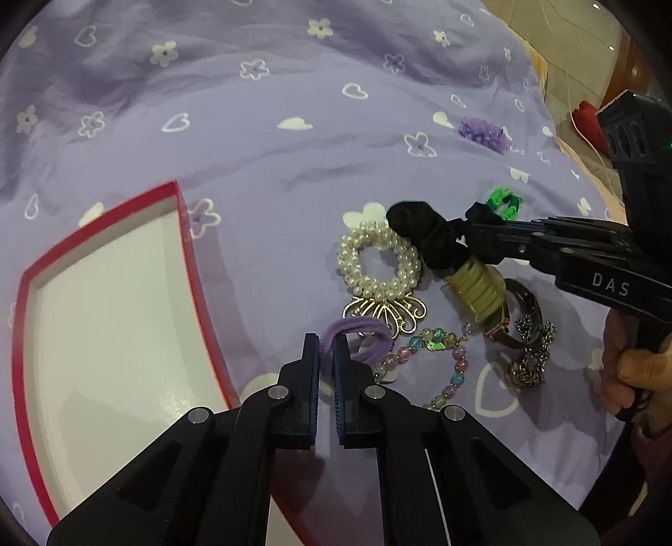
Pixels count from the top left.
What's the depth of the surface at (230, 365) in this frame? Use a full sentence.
Relative to the camera, the surface at (230, 365) sits at a depth of 5.4in.
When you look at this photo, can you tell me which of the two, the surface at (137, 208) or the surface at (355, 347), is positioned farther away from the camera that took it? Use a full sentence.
Seen from the camera, of the surface at (137, 208) and the surface at (355, 347) the further one is the surface at (137, 208).
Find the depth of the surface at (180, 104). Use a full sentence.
The surface at (180, 104) lies at roughly 9.5in from the camera.
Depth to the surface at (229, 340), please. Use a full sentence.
From the look of it, the surface at (229, 340) is 5.7in from the camera.
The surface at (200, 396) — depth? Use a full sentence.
The depth at the surface at (200, 396) is 4.9in.
